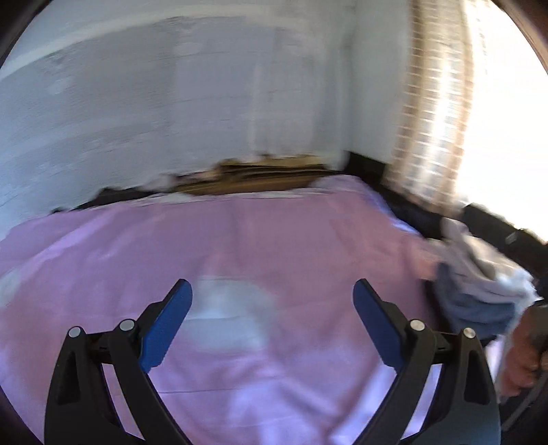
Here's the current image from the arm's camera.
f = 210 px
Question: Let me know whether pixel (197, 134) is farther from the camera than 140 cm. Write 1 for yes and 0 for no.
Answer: 0

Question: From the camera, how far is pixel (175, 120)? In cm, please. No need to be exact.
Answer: The camera is 53 cm from pixel (175, 120).

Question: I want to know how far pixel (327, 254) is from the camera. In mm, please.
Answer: Estimated at 454 mm.

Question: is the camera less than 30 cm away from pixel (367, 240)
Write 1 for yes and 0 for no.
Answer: 0

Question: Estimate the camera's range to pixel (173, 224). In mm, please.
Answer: It's 472 mm away.

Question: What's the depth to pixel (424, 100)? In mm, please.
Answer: 499 mm.

